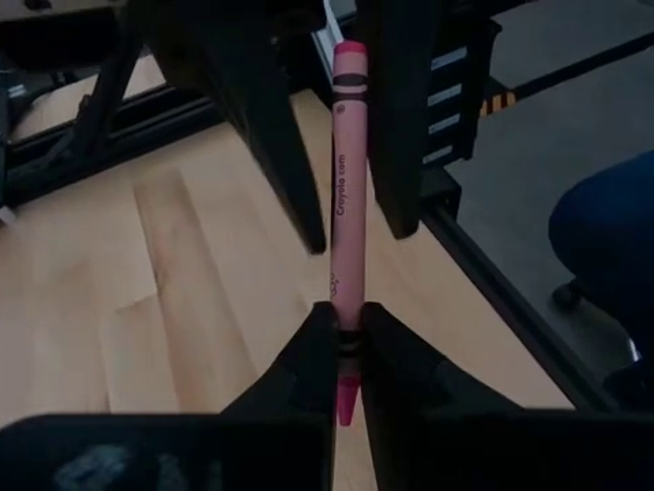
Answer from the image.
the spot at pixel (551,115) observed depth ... 163 cm.
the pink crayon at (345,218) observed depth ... 11 cm.
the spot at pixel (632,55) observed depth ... 179 cm.
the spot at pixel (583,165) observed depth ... 146 cm.
